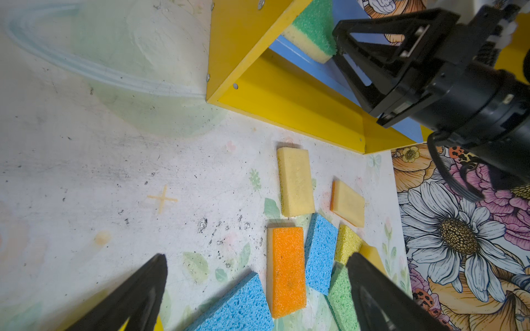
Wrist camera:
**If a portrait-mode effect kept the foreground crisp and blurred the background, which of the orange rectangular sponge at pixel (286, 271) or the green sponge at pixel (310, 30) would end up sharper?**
the green sponge

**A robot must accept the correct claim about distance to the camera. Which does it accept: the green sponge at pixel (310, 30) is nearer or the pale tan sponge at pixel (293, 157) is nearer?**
the green sponge is nearer

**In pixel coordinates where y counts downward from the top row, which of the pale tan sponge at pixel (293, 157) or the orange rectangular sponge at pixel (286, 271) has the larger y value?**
the orange rectangular sponge

